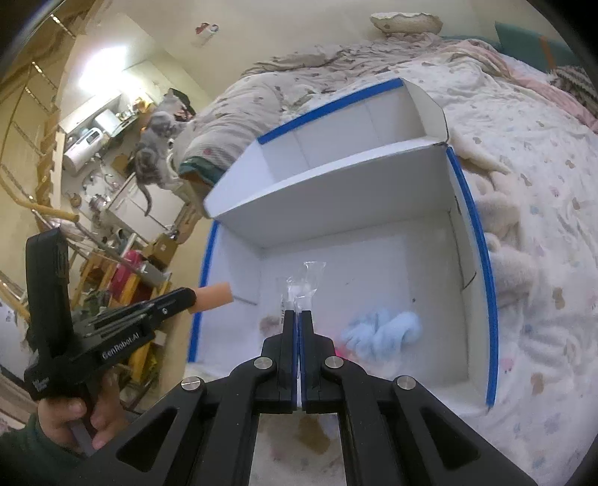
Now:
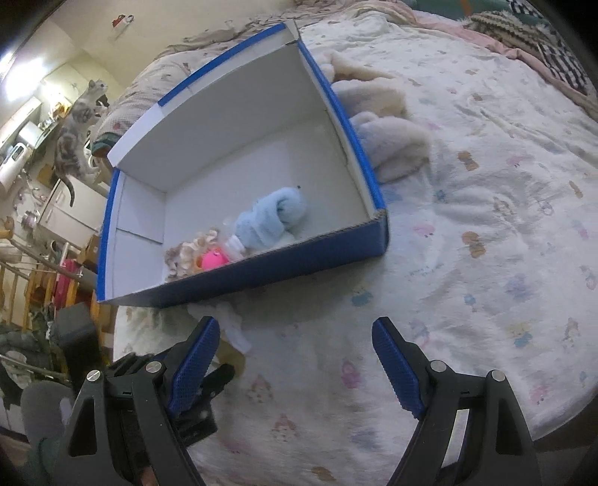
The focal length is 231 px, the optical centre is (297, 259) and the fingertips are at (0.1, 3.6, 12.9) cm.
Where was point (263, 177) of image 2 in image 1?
[378, 277]
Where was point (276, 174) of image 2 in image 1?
[391, 278]
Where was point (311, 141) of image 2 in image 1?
[430, 249]
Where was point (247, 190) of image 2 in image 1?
[360, 285]
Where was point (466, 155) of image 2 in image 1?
[558, 292]
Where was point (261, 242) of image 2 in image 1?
[375, 359]
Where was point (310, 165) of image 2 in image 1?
[428, 279]
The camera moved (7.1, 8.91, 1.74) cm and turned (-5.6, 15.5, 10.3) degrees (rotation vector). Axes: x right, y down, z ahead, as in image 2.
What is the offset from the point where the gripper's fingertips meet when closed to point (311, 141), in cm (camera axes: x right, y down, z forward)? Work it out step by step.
Same point in image 1: (430, 249)
Lens distortion: too large to triangulate
Depth by eye ≈ 27.1 cm
Right of the camera ≈ 1.9 cm
Down from the camera ≈ -15.3 cm
From the fingertips = (right, down, depth) − fingertips = (1.9, -15.3, 27.1) − (0.1, 3.6, 12.9) = (1.8, -18.9, 14.2) cm
If I closed now, would that point be between the fingertips? no
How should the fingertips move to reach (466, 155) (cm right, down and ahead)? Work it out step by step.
Same point in image 1: (558, 292)
Lens distortion: too large to triangulate
Depth by eye ≈ 19.6 cm
Right of the camera ≈ 19.9 cm
Down from the camera ≈ -12.3 cm
From the fingertips = (right, down, depth) − fingertips = (19.9, -12.3, 19.6) − (0.1, 3.6, 12.9) = (19.8, -15.9, 6.7) cm
If I closed now, would that point be between the fingertips? no
